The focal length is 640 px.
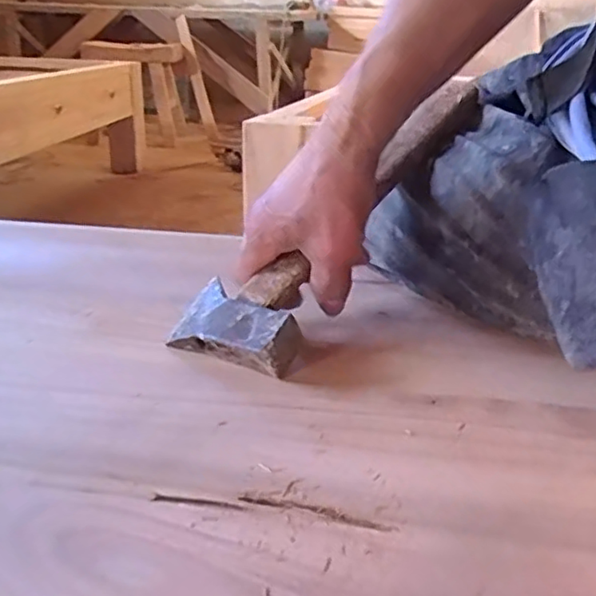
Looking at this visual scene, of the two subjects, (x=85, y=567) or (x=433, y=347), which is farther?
(x=433, y=347)

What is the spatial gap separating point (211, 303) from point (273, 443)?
0.402 ft

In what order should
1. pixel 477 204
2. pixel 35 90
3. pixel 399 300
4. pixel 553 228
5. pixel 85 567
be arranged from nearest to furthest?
pixel 85 567
pixel 553 228
pixel 477 204
pixel 399 300
pixel 35 90

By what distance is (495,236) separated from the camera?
1.396 ft

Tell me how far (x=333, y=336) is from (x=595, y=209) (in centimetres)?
20.7

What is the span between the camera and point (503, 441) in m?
0.347

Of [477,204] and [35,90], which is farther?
[35,90]

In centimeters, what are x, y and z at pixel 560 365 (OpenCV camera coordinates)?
(17.3, 4.4, 42.1)

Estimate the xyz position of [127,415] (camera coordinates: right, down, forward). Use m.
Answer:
(-0.094, 0.063, 0.366)

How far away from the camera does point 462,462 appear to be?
33.2 centimetres

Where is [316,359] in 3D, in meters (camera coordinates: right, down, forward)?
(0.013, 0.039, 0.423)

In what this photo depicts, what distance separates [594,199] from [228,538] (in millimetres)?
225

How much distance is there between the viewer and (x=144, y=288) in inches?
20.63

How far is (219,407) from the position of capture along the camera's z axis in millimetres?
374

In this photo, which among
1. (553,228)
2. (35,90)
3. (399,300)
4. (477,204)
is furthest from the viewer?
(35,90)

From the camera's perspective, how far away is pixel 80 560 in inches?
10.88

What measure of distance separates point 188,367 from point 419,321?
0.173 metres

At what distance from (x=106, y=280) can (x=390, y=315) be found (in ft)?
0.764

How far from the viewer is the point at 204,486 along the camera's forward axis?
0.317 m

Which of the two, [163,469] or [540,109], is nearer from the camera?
[163,469]

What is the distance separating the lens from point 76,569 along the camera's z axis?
27.2 centimetres

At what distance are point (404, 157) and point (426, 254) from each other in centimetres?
7.5

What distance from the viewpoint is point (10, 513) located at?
0.986 feet
